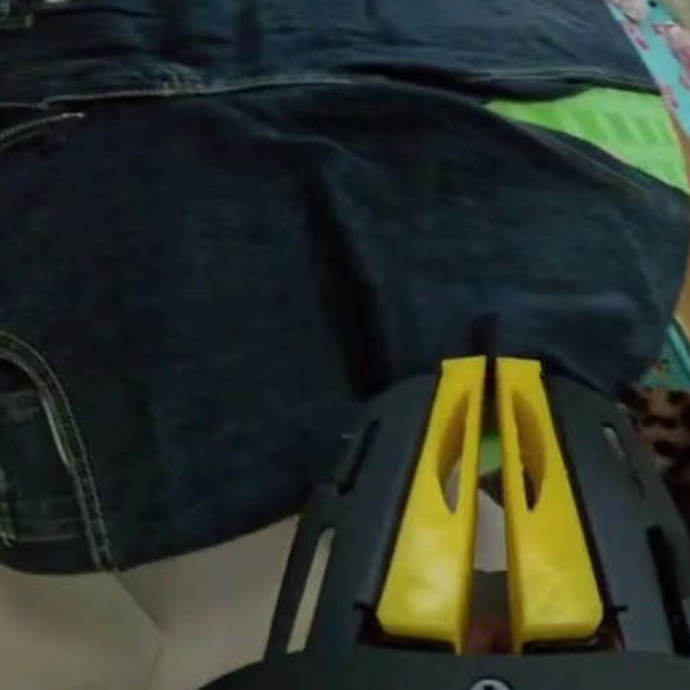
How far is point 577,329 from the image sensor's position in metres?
0.274

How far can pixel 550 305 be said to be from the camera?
27.8cm

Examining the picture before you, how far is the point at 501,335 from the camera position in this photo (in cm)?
26.0

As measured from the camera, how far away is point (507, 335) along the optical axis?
10.25 inches

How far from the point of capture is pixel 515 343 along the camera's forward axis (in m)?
0.258
